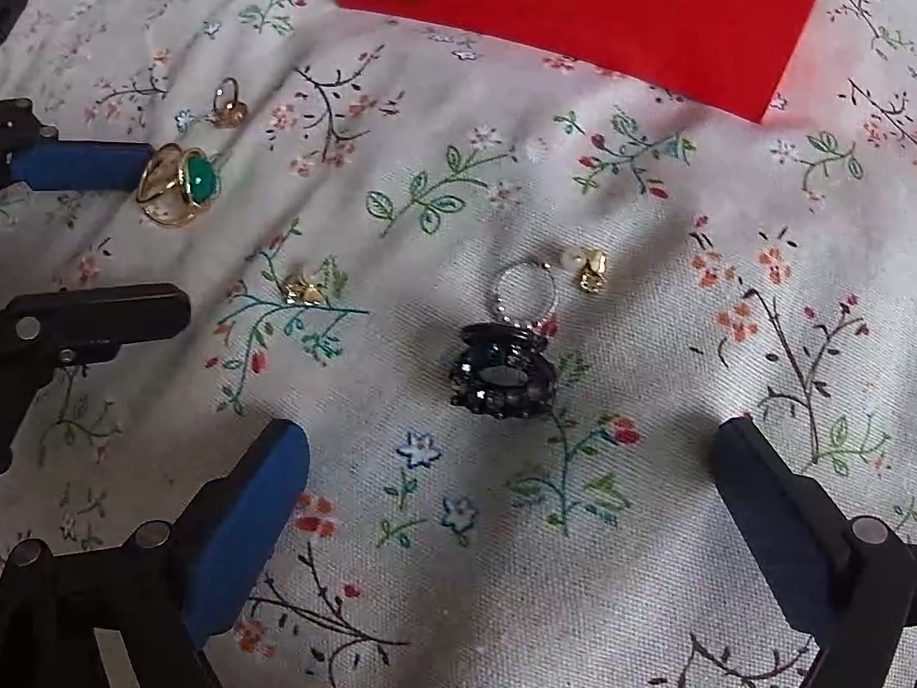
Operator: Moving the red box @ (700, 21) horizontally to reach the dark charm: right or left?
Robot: left
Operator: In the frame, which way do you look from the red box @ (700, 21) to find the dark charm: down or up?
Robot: down
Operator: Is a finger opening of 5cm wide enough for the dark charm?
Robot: yes
